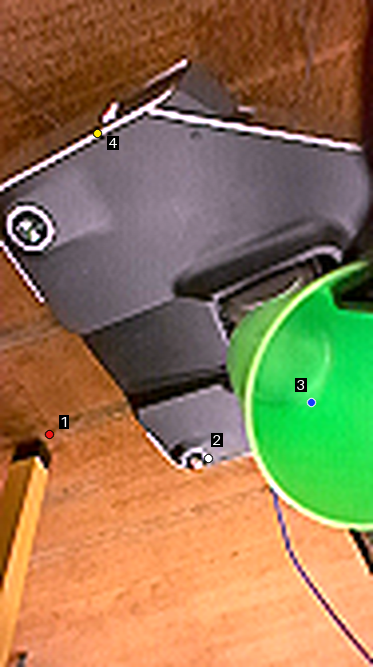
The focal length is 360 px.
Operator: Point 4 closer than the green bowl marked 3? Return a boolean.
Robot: False
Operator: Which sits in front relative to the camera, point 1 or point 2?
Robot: point 2
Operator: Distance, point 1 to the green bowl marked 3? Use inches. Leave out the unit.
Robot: 39
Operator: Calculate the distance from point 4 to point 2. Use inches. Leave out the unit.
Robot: 24
